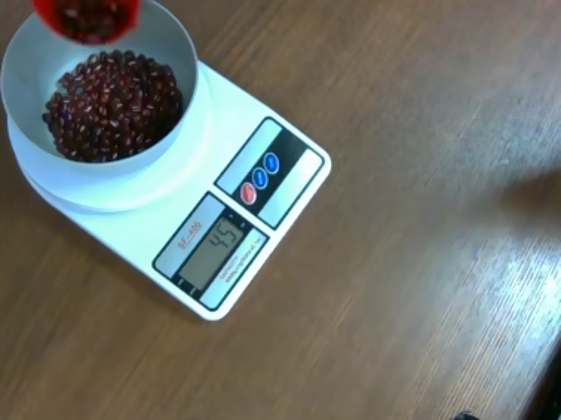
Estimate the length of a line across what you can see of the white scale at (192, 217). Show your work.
Physical size ≈ 15.2 cm
Edges: (101, 241), (223, 77)
Size in the image = sqrt((223 - 101)^2 + (241 - 77)^2) = 204 px
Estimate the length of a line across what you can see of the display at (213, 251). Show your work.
Physical size ≈ 5.2 cm
Edges: (189, 283), (233, 225)
Size in the image = sqrt((233 - 189)^2 + (283 - 225)^2) = 73 px
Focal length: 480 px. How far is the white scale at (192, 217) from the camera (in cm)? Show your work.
Distance = focal length * physical size / size in the image = 480 * 15.2 / 204 = 35.8 cm
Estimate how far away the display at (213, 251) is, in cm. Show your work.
Distance = focal length * physical size / size in the image = 480 * 5.2 / 73 = 34.2 cm
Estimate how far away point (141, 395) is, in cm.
33.8
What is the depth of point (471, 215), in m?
0.369
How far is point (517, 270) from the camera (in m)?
0.361
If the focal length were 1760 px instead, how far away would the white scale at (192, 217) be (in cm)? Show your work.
Distance = focal length * physical size / size in the image = 1760 * 15.2 / 204 = 131.1 cm
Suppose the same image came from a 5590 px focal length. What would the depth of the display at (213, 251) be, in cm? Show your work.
Distance = focal length * physical size / size in the image = 5590 * 5.2 / 73 = 398.2 cm
